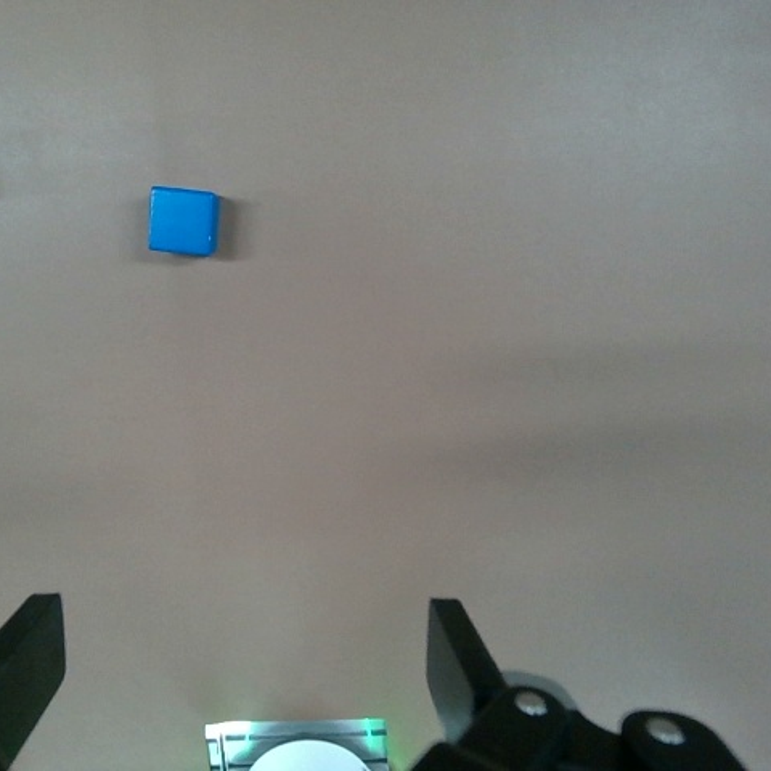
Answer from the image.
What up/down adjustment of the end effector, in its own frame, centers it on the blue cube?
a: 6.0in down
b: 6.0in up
b
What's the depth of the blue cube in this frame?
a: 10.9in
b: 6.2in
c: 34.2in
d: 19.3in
d
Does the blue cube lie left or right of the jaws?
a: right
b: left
b
